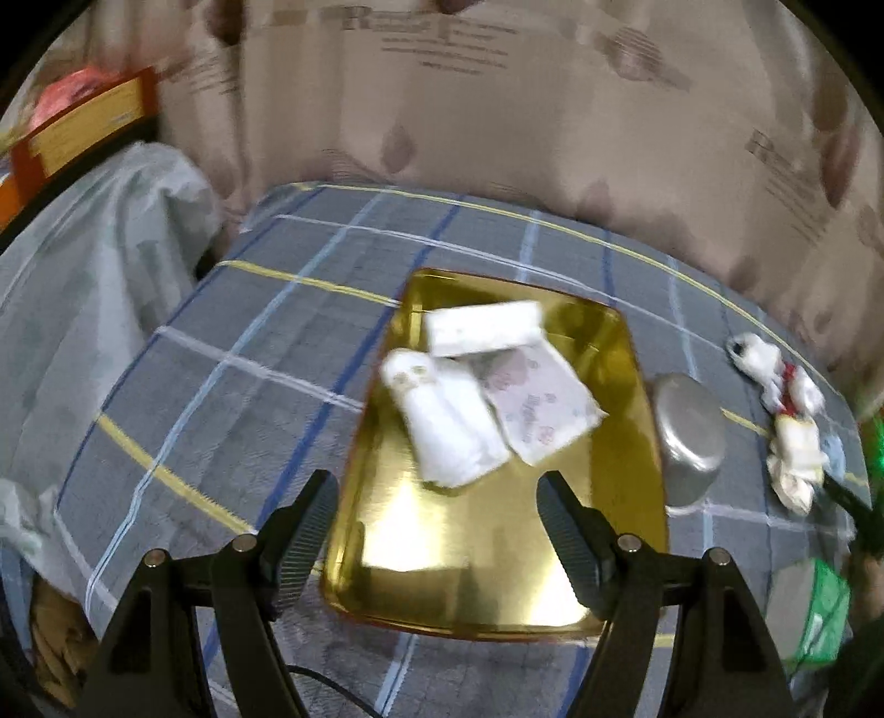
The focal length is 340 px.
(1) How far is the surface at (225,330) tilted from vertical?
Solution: 90°
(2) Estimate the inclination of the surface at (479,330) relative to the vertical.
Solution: 58°
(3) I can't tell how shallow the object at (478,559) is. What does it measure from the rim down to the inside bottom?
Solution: 4 centimeters
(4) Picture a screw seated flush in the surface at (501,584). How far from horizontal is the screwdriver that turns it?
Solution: 89°
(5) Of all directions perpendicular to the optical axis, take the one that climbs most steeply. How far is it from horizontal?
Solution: 39°
